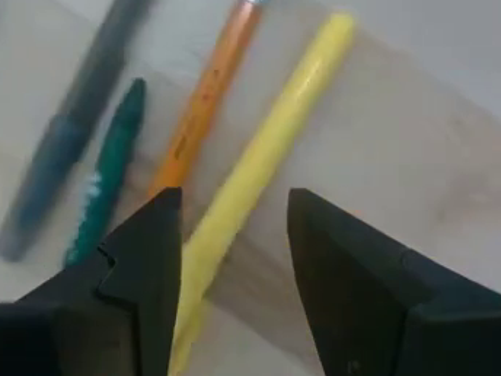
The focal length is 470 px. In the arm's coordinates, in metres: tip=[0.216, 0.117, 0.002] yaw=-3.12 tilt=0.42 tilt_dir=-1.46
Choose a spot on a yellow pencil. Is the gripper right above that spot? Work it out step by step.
Yellow pencil: at (207, 247)
Where the gripper would land: (232, 198)
Offset right in the picture ≈ -0.006 m
Offset up in the picture ≈ -0.013 m
Picture right, in the arm's axes = (cos(yaw), sin(yaw)) = (cos(-3.12), sin(-3.12)) = (-1.000, -0.022)
Picture up, in the arm's axes = (-sin(yaw), cos(yaw)) = (0.022, -1.000)
Move = offset right × picture right + offset up × picture up = -0.006 × (-1.000, -0.022) + (-0.013) × (0.022, -1.000) = (0.006, 0.013) m
Target = tip + move = (0.216, 0.117) + (0.006, 0.013) = (0.222, 0.130) m
Distance to move = √(0.006² + 0.013²) = 0.014 m
Lined up (within 0.02 m)? 0.014 < 0.02, so yes
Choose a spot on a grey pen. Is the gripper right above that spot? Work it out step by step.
Grey pen: at (70, 127)
Where the gripper would land: (232, 198)
Offset right in the picture ≈ -0.045 m
Offset up in the picture ≈ 0.019 m
Picture right, in the arm's axes = (cos(yaw), sin(yaw)) = (cos(-3.12), sin(-3.12)) = (-1.000, -0.022)
Picture up, in the arm's axes = (-sin(yaw), cos(yaw)) = (0.022, -1.000)
Move = offset right × picture right + offset up × picture up = -0.045 × (-1.000, -0.022) + 0.019 × (0.022, -1.000) = (0.045, -0.018) m
Target = tip + move = (0.216, 0.117) + (0.045, -0.018) = (0.261, 0.099) m
Distance to move = √(0.045² + (-0.018)²) = 0.048 m
Lined up (within 0.02 m)? 0.048 ≥ 0.02, so no
